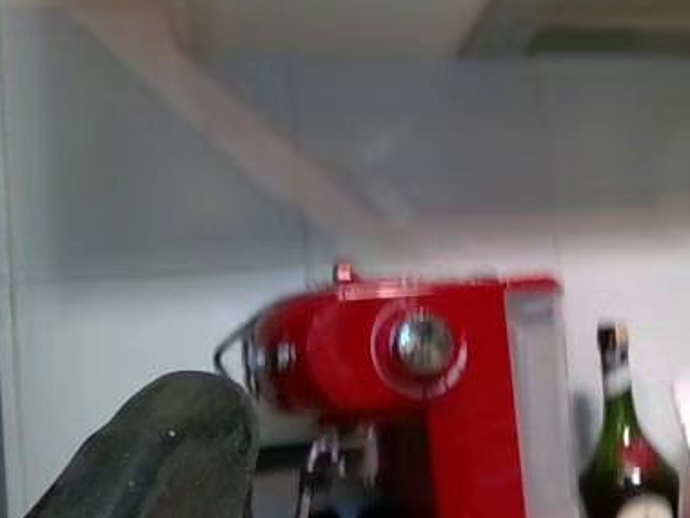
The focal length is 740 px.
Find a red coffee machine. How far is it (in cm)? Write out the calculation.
Pixel: (442, 375)
Opposite edges: (309, 459), (569, 435)
Size in the image = sqrt((569 - 309)^2 + (459 - 435)^2) = 261 px
Real size ≈ 21.0 cm
Distance from the camera = focal length * real size / size in the image = 740 * 21.0 / 261 = 59.5 cm
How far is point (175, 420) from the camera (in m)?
0.078
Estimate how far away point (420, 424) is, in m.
0.583
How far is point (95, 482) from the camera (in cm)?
6.7
